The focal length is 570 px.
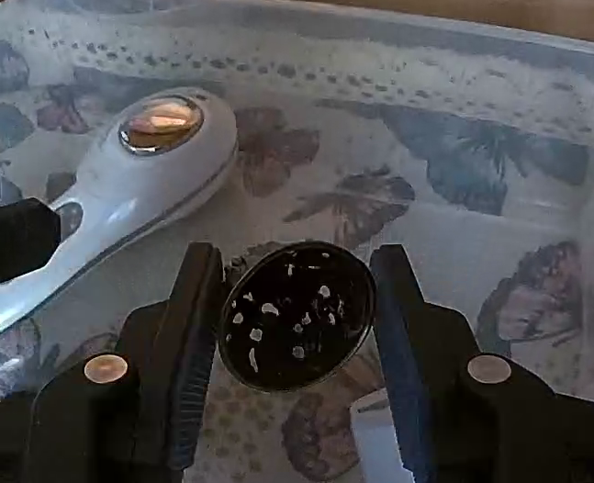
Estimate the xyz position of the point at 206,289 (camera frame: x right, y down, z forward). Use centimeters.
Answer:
(-1.6, 0.9, 10.2)

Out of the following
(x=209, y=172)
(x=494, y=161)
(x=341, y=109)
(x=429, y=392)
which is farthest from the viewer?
(x=341, y=109)

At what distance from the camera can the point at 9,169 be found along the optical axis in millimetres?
229

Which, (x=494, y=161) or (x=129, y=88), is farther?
(x=129, y=88)

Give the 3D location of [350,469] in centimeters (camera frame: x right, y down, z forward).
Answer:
(1.5, 6.5, 15.2)

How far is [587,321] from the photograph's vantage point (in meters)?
0.173

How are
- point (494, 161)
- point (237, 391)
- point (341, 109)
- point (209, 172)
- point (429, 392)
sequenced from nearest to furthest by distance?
point (429, 392), point (237, 391), point (209, 172), point (494, 161), point (341, 109)

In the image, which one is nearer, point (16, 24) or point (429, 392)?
point (429, 392)

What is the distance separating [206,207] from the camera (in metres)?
0.214

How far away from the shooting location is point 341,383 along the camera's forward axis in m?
0.169

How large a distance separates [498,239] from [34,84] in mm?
226

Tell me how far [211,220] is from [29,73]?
137 millimetres

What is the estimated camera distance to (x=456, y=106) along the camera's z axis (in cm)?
23.7

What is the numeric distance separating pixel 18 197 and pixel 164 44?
0.096 metres

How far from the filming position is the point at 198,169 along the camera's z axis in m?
0.190

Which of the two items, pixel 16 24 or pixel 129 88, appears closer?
pixel 16 24

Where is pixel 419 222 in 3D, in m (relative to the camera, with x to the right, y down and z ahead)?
(0.044, -0.006, 0.204)

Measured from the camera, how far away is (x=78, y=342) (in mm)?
180

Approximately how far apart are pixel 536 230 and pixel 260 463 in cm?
12.6

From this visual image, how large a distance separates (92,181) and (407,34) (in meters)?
0.116

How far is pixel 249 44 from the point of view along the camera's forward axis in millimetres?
247

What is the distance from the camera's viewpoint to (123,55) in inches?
9.68

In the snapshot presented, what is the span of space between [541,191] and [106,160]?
162 millimetres
